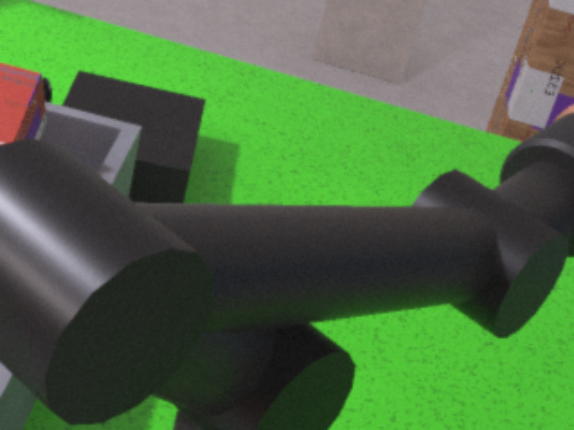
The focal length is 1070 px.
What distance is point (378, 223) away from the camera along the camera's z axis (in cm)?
43.9

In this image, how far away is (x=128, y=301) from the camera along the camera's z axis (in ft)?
1.008

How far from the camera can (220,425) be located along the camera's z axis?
0.420 metres

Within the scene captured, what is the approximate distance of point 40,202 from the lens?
0.316m

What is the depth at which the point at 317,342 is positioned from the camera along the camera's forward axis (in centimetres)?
42.5

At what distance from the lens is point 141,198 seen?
840 mm

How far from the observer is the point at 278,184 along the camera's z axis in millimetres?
925

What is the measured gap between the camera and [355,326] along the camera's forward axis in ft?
2.543

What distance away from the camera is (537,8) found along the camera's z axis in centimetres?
205.2

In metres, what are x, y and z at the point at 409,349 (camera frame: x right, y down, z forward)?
(0.088, 0.097, 0.766)
